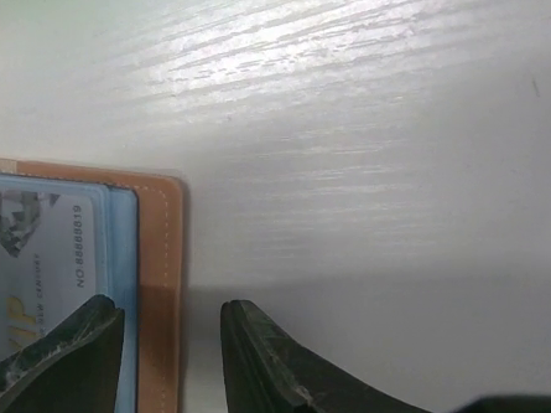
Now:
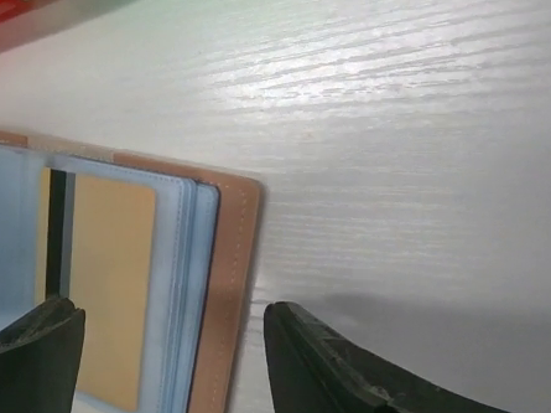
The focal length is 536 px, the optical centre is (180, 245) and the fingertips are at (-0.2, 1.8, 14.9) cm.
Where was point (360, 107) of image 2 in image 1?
[284, 80]
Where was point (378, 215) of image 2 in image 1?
[319, 203]
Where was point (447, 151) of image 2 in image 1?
[388, 122]
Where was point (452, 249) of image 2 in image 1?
[406, 235]
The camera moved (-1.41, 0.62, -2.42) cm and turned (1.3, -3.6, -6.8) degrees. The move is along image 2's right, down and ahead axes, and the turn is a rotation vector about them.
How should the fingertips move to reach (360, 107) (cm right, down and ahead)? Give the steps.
In image 1: (284, 80)
Lens distortion: small
Without the rotation = (284, 80) rotated by (-1.3, 3.6, 6.8) degrees = (337, 106)
Parallax in x = 337 - 360 = -23 px
Pixels from centre = 337 - 180 = 157 px
Depth = (focal length · move right - pixels from centre · move ahead) / parallax = (536 · (-1.41) - 157 · (-2.42)) / (-23) = (-755.76 - (-379.94)) / (-23) = -375.82 / (-23) = 16.3 cm
Right of the camera = (x - centre x) · depth / focal length = (360 - 180) · 16.3 / 536 = 5.5 cm
Down from the camera = (y - centre y) · depth / focal length = (107 - 245) · 16.3 / 536 = -4.2 cm
Offset = (right, down, depth) - fingertips = (5.5, -4.2, 16.3) - (-0.2, 1.8, 14.9) = (5.7, -6.0, 1.4) cm
Between the fingers? no
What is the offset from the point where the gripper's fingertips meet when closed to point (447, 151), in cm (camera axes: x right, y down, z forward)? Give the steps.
In image 1: (388, 122)
Lens distortion: small
Without the rotation = (388, 122) rotated by (-1.3, 3.6, 6.8) degrees = (440, 160)
Parallax in y = 160 - 151 = 9 px, too small to triangulate
Depth ≈ 14.5 cm
Right of the camera = (x - centre x) · depth / focal length = (447 - 180) · 14.5 / 536 = 7.2 cm
Down from the camera = (y - centre y) · depth / focal length = (151 - 245) · 14.5 / 536 = -2.5 cm
Offset = (right, down, depth) - fingertips = (7.2, -2.5, 14.5) - (-0.2, 1.8, 14.9) = (7.4, -4.3, -0.4) cm
Between the fingers? no
